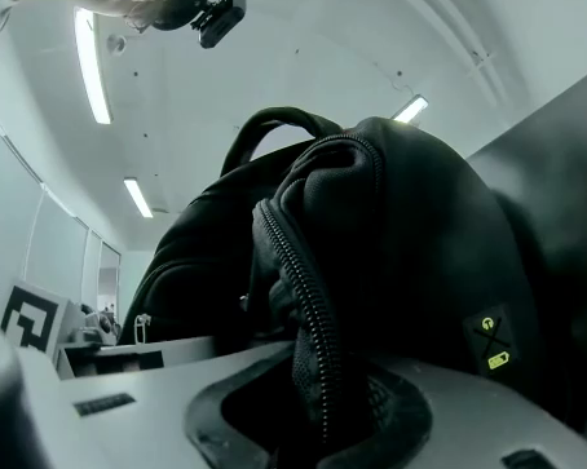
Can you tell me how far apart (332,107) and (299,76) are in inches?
23.01

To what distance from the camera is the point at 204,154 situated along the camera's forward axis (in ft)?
9.52

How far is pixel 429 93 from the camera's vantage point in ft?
5.89

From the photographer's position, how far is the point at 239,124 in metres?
2.45

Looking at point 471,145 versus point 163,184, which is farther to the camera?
point 163,184

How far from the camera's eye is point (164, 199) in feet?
12.73

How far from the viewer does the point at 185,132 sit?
8.141 ft

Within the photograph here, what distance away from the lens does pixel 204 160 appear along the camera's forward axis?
302.6 cm

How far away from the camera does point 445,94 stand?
173.3 centimetres

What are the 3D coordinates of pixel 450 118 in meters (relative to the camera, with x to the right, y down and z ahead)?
(2.097, -1.673, 1.999)

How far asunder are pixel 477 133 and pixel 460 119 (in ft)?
1.01

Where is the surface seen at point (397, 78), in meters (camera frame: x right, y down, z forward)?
(1.121, -1.821, 1.732)

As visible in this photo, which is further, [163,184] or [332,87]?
[163,184]

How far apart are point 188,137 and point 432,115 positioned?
339.4 cm

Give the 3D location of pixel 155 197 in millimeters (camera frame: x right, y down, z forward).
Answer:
(-2931, -829, 3772)

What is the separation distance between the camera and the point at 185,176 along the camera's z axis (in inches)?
130.93

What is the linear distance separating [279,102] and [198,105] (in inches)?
39.46

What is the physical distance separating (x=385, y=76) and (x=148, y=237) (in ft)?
16.90

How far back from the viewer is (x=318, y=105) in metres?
2.19

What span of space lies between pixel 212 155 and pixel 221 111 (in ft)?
2.75
